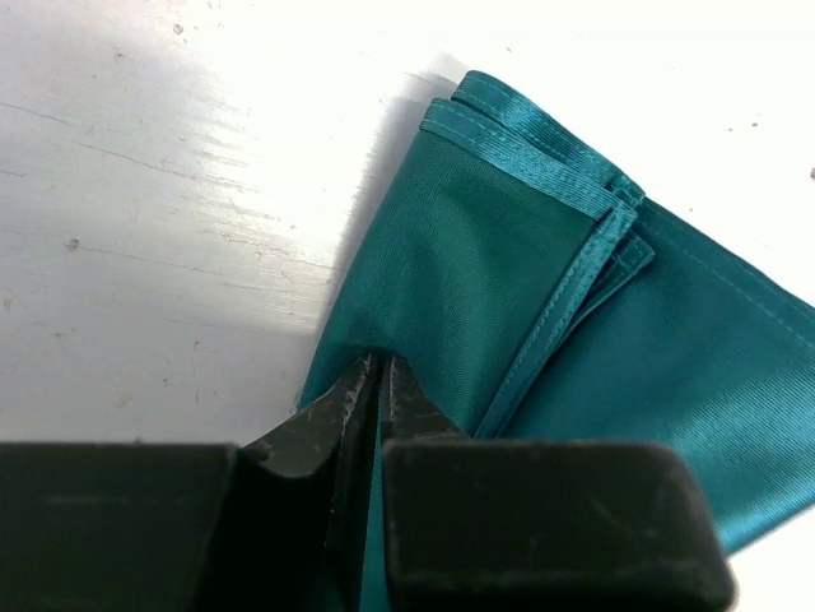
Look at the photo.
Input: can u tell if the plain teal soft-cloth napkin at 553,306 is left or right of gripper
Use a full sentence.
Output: Measured against the claw, the plain teal soft-cloth napkin at 553,306 lies right.
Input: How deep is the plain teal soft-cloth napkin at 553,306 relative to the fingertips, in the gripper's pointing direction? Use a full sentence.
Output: Ignoring sideways offset, the plain teal soft-cloth napkin at 553,306 is ahead of the fingertips along the gripper's axis by 0.018 m.
